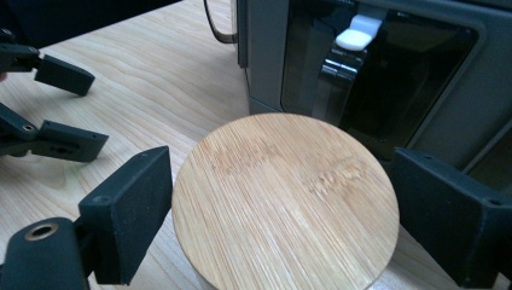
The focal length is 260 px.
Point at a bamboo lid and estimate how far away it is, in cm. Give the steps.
Location: (285, 208)
Opposite edges: (173, 201), (395, 201)
Apparent span = 395 - 173 = 222 px
Real span ≈ 5.9 cm
Distance = focal length × real span / apparent span = 260 × 5.9 / 222 = 6.9 cm
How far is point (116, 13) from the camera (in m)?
0.979
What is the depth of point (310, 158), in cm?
8.0
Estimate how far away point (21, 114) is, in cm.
21.5
